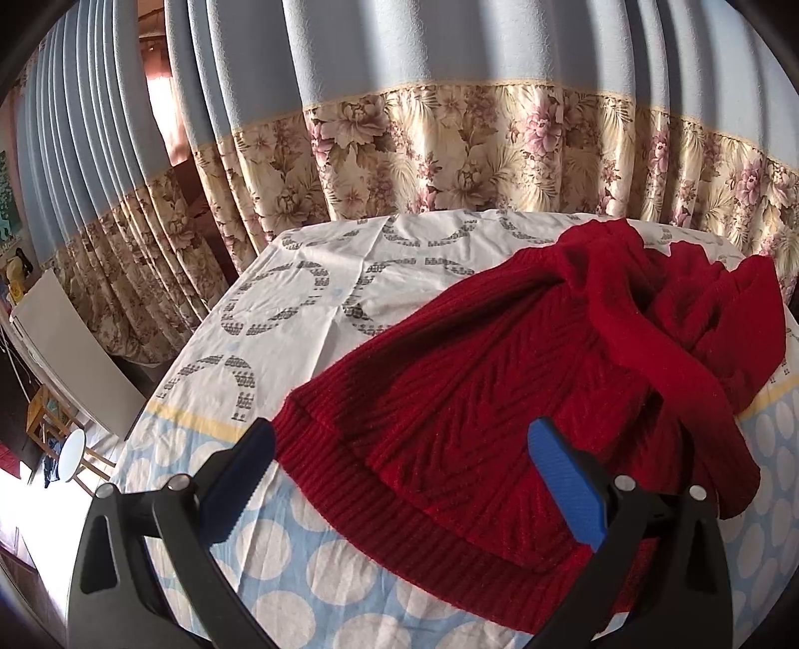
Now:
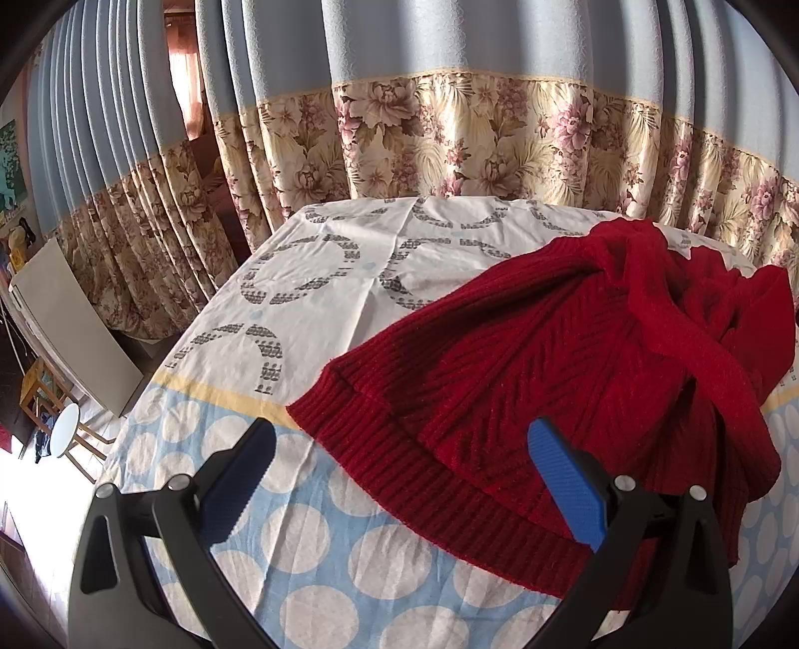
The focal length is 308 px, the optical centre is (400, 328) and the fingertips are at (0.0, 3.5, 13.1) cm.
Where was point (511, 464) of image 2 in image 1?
[451, 486]
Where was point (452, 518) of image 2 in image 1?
[389, 536]
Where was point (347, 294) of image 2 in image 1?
[313, 323]
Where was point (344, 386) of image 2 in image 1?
[302, 414]
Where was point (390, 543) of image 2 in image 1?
[341, 556]
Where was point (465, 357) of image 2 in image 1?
[416, 382]
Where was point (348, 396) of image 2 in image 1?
[306, 423]
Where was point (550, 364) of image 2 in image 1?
[501, 384]
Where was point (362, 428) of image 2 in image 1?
[316, 452]
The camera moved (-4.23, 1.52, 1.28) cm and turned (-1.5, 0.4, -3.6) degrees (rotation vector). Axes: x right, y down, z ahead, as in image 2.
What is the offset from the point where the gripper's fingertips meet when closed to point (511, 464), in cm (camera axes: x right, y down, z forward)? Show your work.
Same point in image 1: (451, 486)
Lens distortion: too large to triangulate
Depth ~ 16.6 cm
Right of the camera ~ 6.8 cm
Down from the camera ~ 8.3 cm
Offset = (right, down, depth) - fingertips = (6.8, 8.3, 16.6) - (0.0, 3.5, 13.1) = (6.8, 4.8, 3.5) cm
Between the fingers? no
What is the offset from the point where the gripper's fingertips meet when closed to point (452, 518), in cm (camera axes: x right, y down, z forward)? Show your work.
Same point in image 1: (389, 536)
Lens distortion: too large to triangulate
Depth ~ 14.0 cm
Right of the camera ~ 2.8 cm
Down from the camera ~ 10.2 cm
Offset = (right, down, depth) - fingertips = (2.8, 10.2, 14.0) - (0.0, 3.5, 13.1) = (2.8, 6.7, 0.9) cm
Between the fingers? no
